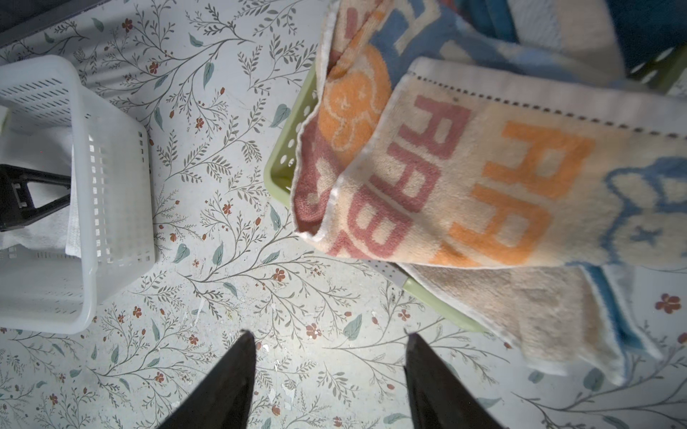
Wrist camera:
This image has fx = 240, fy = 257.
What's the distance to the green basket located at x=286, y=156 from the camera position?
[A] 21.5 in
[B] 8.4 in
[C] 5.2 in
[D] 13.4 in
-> B
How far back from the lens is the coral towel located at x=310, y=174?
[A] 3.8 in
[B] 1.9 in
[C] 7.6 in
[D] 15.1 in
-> C
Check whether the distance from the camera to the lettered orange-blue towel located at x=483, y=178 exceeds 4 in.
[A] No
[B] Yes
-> B
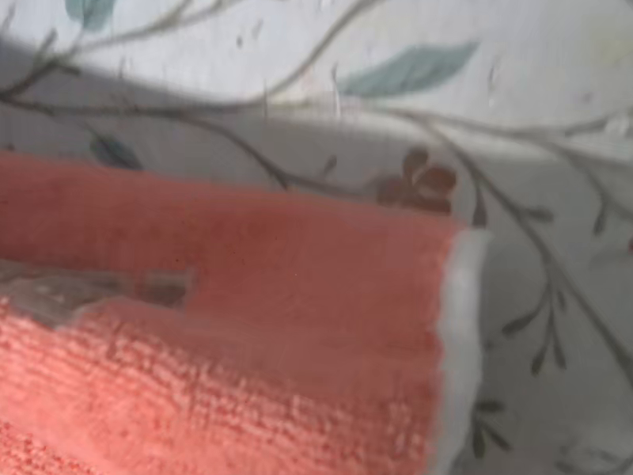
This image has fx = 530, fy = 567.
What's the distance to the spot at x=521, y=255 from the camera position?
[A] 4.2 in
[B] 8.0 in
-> A
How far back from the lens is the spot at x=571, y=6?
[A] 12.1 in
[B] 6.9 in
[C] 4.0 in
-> C
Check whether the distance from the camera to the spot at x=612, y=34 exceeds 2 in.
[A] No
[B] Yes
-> B
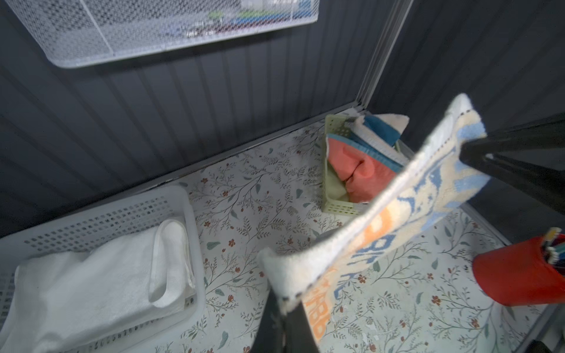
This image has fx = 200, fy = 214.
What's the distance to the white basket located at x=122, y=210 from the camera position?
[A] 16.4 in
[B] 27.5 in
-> A
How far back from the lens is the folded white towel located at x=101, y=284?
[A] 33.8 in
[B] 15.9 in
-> B
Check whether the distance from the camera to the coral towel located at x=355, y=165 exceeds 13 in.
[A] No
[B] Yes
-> B
